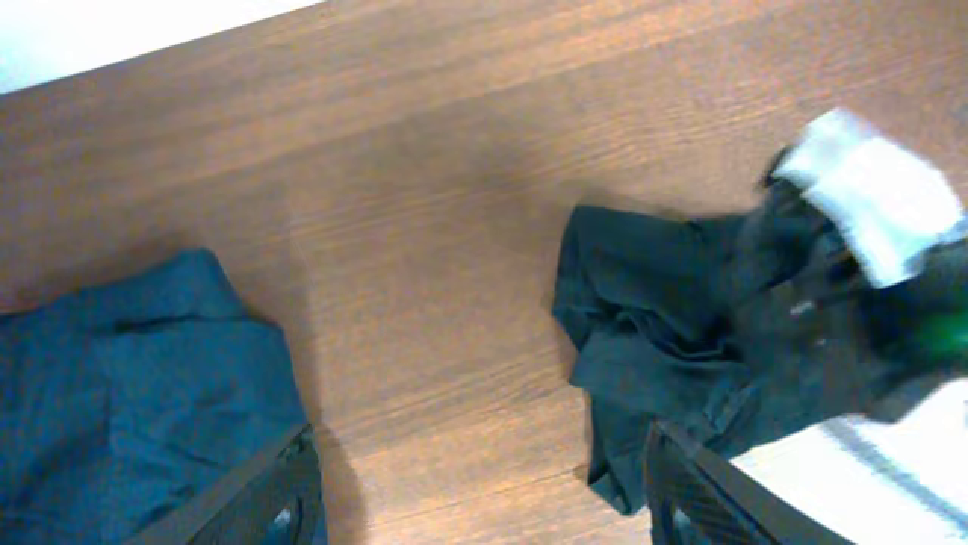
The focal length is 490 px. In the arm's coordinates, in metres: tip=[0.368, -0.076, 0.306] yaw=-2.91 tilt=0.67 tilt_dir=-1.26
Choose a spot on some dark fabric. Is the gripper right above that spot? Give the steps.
Dark fabric: at (148, 383)
Going straight down, the gripper lands at: (506, 396)
Error right in the image ~ -0.268 m
Error up in the image ~ 0.007 m
Image right, in the arm's axes = (cos(yaw), sin(yaw)) = (cos(-2.91), sin(-2.91)) = (-0.973, -0.230)
Image up, in the arm's axes = (-sin(yaw), cos(yaw)) = (0.230, -0.973)
Move = error right * image right + error up * image up = -0.268 * (-0.973, -0.230) + 0.007 * (0.230, -0.973) = (0.262, 0.055) m
New position = tip + move = (0.368, -0.076) + (0.262, 0.055) = (0.630, -0.021) m
Distance to move = sqrt(0.262**2 + 0.055**2) = 0.268 m
Lined up (within 0.02 m)? 0.268 >= 0.02, so no
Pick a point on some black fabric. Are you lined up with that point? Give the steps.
Black fabric: at (707, 309)
Going straight down, the gripper lands at: (506, 396)
Error right in the image ~ 0.163 m
Error up in the image ~ 0.069 m
Image right, in the arm's axes = (cos(yaw), sin(yaw)) = (cos(-2.91), sin(-2.91)) = (-0.973, -0.230)
Image up, in the arm's axes = (-sin(yaw), cos(yaw)) = (0.230, -0.973)
Move = error right * image right + error up * image up = 0.163 * (-0.973, -0.230) + 0.069 * (0.230, -0.973) = (-0.143, -0.105) m
New position = tip + move = (0.368, -0.076) + (-0.143, -0.105) = (0.225, -0.181) m
Distance to move = sqrt((-0.143)**2 + (-0.105)**2) = 0.177 m
Lined up (within 0.02 m)? 0.177 >= 0.02, so no
